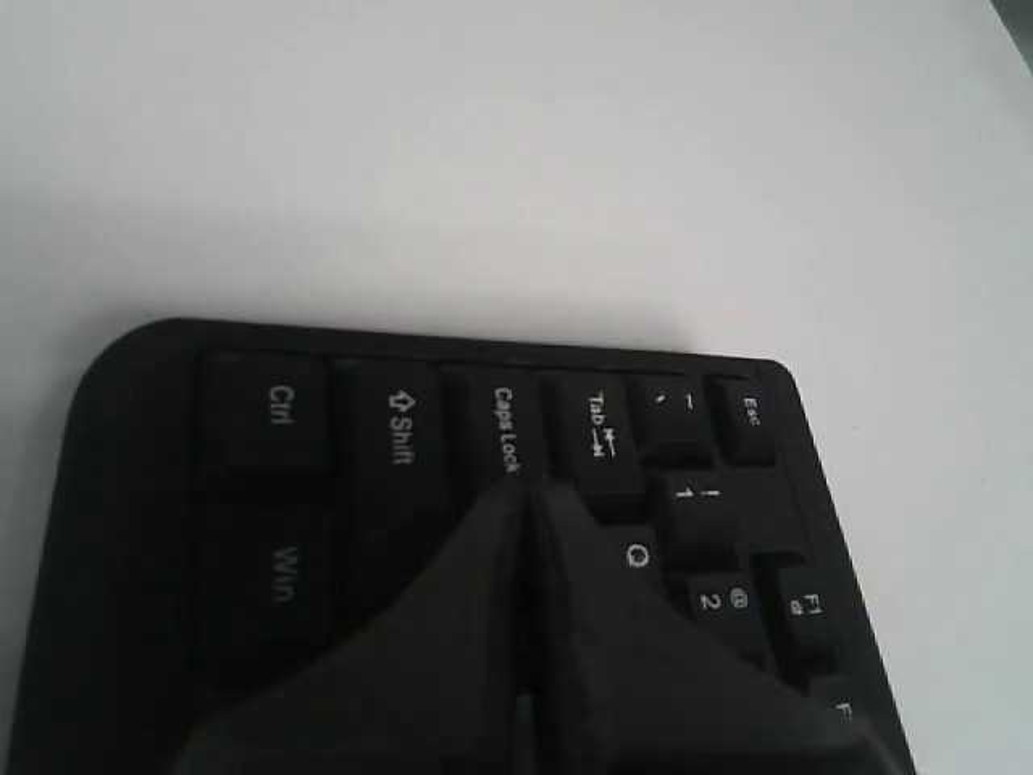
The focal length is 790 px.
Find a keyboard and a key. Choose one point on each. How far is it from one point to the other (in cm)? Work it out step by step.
Keyboard: pixel (263, 480), depth ≈ 11.6 cm
Key: pixel (263, 399), depth ≈ 12.1 cm
Offset across the image ≈ 1.2 cm
Depth offset = 12.1 − 11.6 = 0.5 cm
Straight-line distance = √(offset across the image² + depth offset²) = √(1.2² + 0.5²) = 1.3 cm
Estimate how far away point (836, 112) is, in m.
0.279
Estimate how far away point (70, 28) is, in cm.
15.1
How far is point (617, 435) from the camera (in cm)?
14.6
